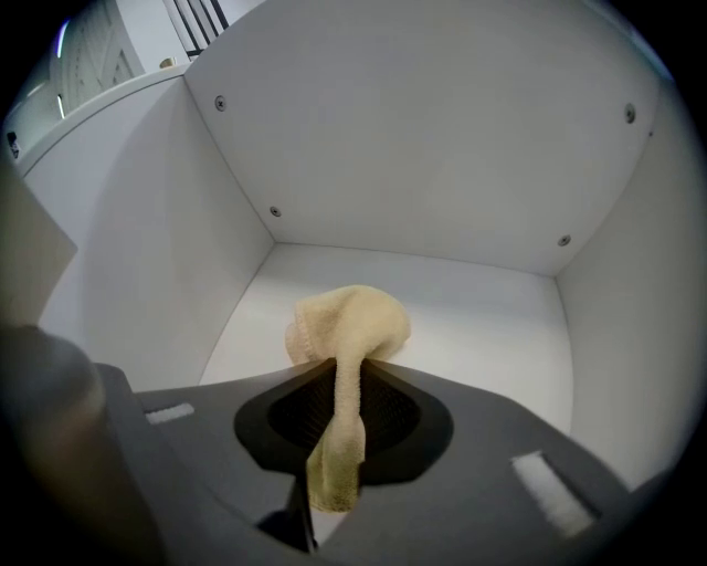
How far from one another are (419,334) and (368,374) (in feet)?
0.217

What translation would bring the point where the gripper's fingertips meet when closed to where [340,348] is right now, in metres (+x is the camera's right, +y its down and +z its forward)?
(-0.001, -0.008, -0.002)

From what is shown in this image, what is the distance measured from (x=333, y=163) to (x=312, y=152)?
0.77 inches

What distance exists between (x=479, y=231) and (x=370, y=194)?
0.104 meters

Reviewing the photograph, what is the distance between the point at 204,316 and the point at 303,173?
181mm

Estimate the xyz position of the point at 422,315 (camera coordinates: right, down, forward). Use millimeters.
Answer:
(62, 33, 143)

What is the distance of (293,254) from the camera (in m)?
0.217

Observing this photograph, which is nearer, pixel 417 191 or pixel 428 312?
pixel 417 191

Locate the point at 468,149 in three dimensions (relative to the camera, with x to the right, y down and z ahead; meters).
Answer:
(0.075, -0.085, 0.080)

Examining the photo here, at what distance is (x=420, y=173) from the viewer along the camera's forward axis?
0.348ft

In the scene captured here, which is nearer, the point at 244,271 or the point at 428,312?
the point at 428,312

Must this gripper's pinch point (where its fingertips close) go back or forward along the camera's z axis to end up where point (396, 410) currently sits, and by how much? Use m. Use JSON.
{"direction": "back", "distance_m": 0.042}

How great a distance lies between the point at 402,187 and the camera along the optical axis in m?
0.120

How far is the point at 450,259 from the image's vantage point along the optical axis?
0.545 feet

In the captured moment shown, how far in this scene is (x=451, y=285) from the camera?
0.500 ft

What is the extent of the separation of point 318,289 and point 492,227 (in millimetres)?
180

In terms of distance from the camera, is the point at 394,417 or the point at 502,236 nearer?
the point at 394,417

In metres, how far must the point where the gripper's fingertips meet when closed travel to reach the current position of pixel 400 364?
0.051

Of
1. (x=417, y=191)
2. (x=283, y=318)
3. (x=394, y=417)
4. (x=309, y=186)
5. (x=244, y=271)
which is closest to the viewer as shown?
(x=394, y=417)

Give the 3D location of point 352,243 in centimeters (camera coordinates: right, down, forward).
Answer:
(-0.1, -4.2, 19.3)

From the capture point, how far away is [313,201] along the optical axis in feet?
0.514

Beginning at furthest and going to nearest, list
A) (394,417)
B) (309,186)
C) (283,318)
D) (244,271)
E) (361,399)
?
(244,271), (283,318), (309,186), (361,399), (394,417)

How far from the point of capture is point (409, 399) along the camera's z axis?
0.192 ft

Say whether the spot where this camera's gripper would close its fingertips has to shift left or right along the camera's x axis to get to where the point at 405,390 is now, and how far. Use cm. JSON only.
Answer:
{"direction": "right", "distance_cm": 3.0}

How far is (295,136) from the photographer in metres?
0.103

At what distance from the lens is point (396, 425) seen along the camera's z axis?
0.063 metres

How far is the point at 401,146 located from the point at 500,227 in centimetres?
10.8
